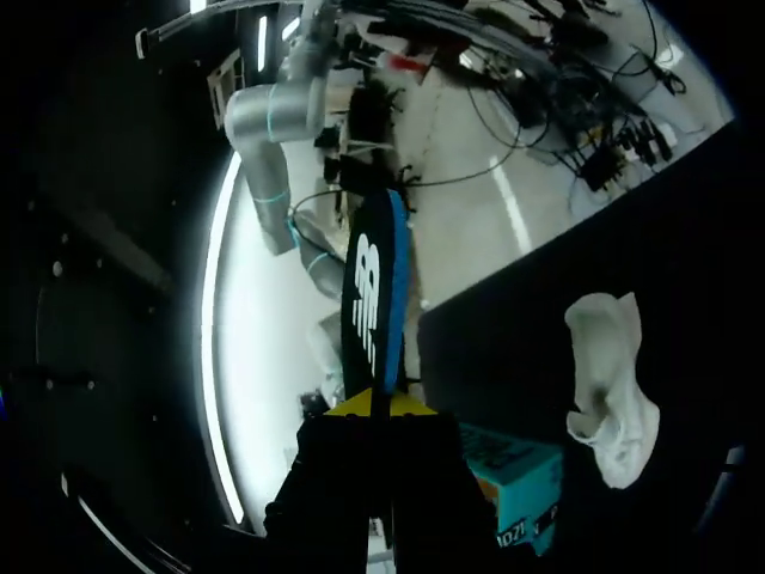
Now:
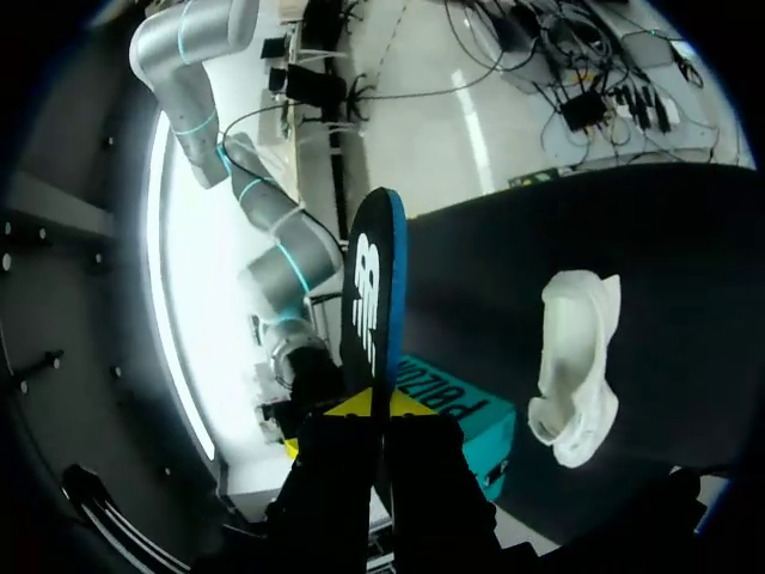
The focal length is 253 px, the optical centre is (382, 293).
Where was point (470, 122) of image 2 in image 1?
[507, 200]
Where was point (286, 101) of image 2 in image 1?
[339, 190]
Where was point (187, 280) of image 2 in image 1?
[238, 350]
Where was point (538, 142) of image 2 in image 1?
[567, 209]
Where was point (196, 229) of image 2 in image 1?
[252, 304]
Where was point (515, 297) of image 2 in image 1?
[552, 341]
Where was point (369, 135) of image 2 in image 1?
[418, 224]
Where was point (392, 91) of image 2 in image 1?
[435, 178]
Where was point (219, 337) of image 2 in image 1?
[265, 410]
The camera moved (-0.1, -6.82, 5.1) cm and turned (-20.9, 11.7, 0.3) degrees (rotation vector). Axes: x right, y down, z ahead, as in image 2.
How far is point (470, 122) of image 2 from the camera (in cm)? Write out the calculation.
Same point in image 1: (507, 200)
Lens distortion: too large to triangulate
Depth by eye ≈ 117.4 cm
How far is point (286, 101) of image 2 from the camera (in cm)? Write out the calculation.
Same point in image 1: (339, 190)
Lens distortion: too large to triangulate
Depth by eye ≈ 238.6 cm
